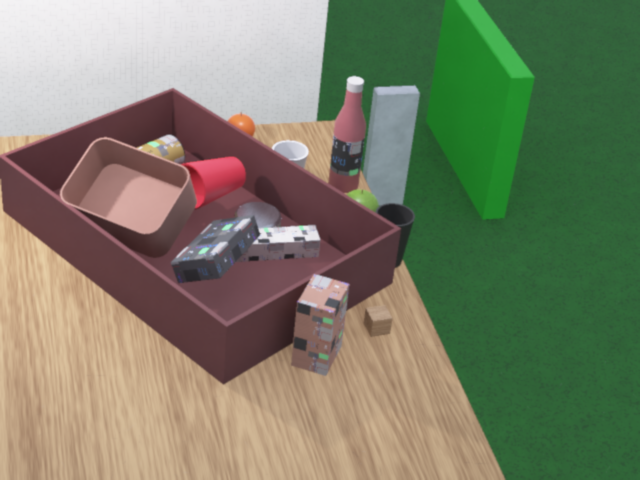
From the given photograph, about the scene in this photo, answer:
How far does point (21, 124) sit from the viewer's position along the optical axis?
2.65 metres

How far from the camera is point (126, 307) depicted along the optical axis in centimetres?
204.2

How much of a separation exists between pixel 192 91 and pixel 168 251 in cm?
63.2

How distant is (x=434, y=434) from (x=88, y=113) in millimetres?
1199

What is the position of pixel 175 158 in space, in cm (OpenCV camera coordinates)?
(-27.6, -15.6, 234.1)

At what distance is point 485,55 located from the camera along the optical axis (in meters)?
3.84

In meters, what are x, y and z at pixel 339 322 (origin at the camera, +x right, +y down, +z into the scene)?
(0.031, 0.131, 1.940)

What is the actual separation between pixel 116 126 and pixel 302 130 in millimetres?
413

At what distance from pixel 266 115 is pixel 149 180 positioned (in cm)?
66.4

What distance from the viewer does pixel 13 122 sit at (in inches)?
104.10

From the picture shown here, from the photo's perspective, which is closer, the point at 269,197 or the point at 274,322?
the point at 274,322

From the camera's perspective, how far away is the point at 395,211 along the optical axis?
2.19m

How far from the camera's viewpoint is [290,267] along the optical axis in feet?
7.11

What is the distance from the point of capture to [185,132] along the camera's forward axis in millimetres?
2420

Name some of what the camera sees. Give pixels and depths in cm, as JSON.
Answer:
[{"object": "cup", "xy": [215, 178], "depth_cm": 218.0}, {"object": "cube", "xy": [377, 320], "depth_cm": 202.1}]

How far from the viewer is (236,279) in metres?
2.13

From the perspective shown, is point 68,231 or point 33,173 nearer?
point 68,231

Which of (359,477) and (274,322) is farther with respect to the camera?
(274,322)
